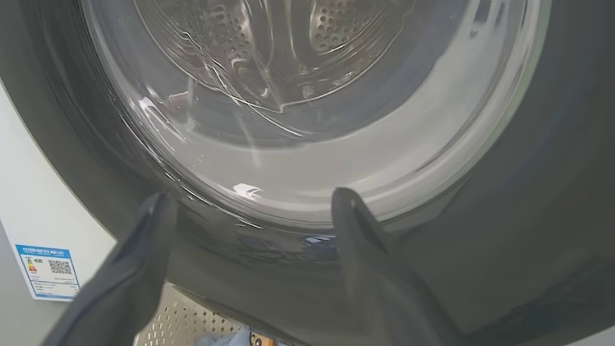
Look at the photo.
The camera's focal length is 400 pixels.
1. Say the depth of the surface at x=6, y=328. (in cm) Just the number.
49.9
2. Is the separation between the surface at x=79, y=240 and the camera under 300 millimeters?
No
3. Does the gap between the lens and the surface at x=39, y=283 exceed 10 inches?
Yes
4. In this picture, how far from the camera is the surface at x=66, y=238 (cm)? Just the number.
44.8
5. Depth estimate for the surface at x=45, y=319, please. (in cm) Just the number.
51.7
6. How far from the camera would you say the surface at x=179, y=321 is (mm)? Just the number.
503
